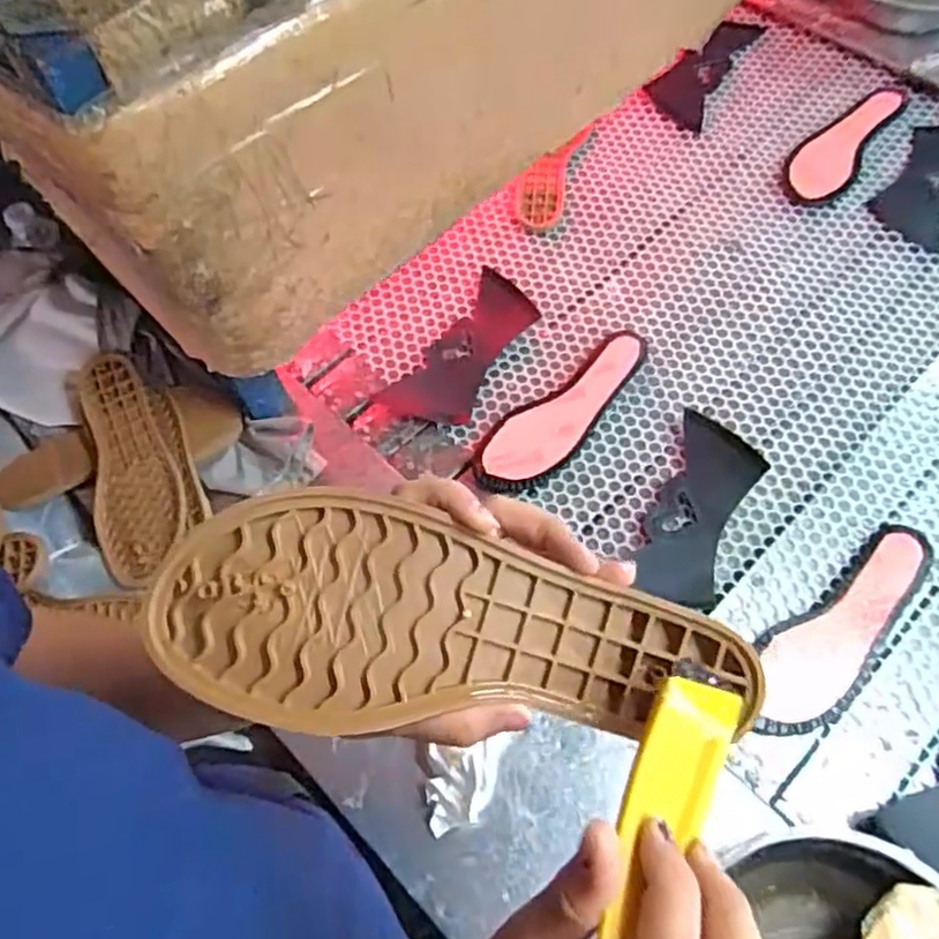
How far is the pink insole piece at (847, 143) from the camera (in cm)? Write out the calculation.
Edges: (787, 194), (907, 96)
Actual size ≈ 19.2 cm
Size in the image = √((907 - 787)² + (194 - 96)²) = 155 px
Focal length ≈ 740 px
Distance from the camera = focal length · actual size / size in the image = 740 · 19.2 / 155 = 91.7 cm
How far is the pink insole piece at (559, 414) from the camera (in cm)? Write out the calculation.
Edges: (477, 484), (645, 353)
Actual size ≈ 22.2 cm
Size in the image = √((645 - 477)² + (484 - 353)²) = 213 px
Distance from the camera = focal length · actual size / size in the image = 740 · 22.2 / 213 = 77.1 cm
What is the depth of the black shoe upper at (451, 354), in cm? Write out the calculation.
Edges: (515, 285), (401, 418)
Actual size ≈ 19.5 cm
Size in the image = √((515 - 401)² + (418 - 285)²) = 175 px
Distance from the camera = focal length · actual size / size in the image = 740 · 19.5 / 175 = 82.5 cm
